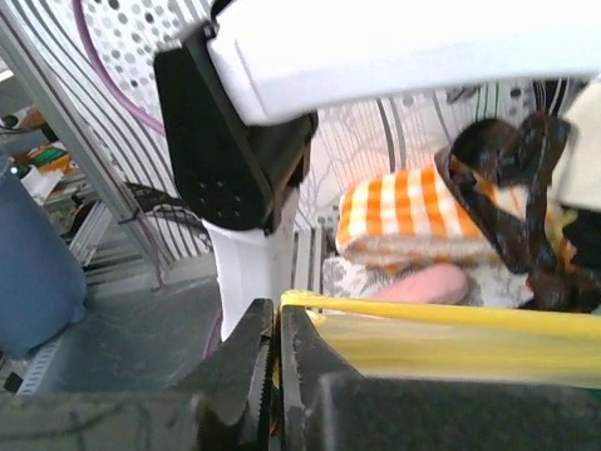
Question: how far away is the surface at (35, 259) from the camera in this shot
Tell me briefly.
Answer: About 30.6 inches.

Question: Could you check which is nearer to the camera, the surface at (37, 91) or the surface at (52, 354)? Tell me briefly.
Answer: The surface at (37, 91), I think.

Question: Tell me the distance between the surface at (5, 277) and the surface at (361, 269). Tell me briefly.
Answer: Roughly 21.9 inches in a straight line.

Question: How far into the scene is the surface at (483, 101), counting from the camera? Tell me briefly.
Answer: Roughly 27.4 inches.

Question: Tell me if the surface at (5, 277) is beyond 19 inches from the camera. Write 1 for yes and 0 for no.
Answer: 1

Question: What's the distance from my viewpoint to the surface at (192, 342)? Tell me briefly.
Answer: About 28.5 inches from the camera.

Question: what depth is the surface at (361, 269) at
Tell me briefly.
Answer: Roughly 29.0 inches from the viewpoint.

